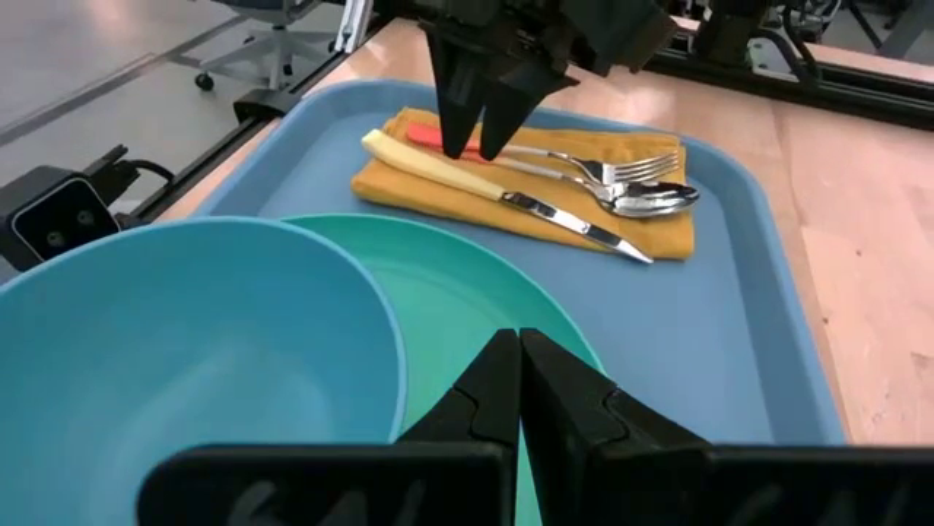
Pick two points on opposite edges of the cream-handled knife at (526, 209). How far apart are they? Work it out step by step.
True size ≈ 21.6 cm
Edge pixels: (364, 139), (648, 262)
Size in pixels = √((648 − 364)² + (262 − 139)²) = 309 px
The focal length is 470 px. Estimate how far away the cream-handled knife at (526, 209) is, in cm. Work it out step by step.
Depth = focal length × true size ÷ size in pixels = 470 × 21.6 ÷ 309 = 32.9 cm
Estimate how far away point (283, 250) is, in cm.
19.4
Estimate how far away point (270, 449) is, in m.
0.035
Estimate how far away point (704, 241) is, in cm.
32.8
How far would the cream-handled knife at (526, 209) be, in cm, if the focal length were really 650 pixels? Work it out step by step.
Depth = focal length × true size ÷ size in pixels = 650 × 21.6 ÷ 309 = 45.4 cm
